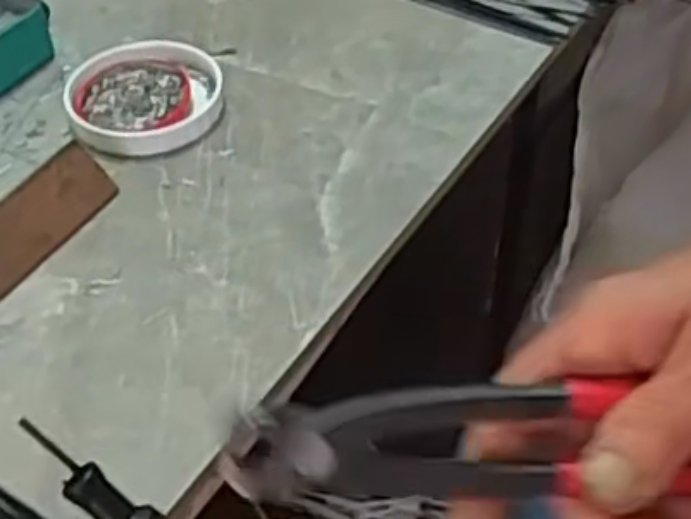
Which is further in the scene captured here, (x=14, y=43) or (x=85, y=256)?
(x=14, y=43)

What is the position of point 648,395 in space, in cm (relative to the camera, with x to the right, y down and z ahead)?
(8.6, 3.9, 30.7)

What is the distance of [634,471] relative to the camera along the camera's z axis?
30.3cm

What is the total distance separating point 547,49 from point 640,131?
0.418 metres

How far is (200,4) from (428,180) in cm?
22.9

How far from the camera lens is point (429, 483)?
1.039 feet

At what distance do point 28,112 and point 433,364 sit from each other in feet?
1.689

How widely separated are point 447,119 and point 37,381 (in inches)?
10.58

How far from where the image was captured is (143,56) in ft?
2.041

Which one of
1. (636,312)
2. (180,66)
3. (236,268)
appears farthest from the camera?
(180,66)

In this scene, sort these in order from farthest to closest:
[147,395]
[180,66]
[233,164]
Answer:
[180,66] > [233,164] > [147,395]

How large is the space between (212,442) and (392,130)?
22.3 cm

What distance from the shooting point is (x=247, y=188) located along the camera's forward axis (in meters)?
0.558

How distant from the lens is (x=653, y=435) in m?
0.302

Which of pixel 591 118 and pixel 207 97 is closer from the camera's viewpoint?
pixel 207 97

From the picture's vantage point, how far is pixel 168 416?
455 mm

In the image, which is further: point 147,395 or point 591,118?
point 591,118

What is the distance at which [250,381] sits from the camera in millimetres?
463

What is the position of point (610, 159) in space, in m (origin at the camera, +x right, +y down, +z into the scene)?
(0.254, -0.096, 1.034)

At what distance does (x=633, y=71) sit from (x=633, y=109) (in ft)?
0.176

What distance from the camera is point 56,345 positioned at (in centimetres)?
48.3

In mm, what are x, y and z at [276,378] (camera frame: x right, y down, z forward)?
(-31, 53, 469)

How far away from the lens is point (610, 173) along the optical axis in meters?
1.043
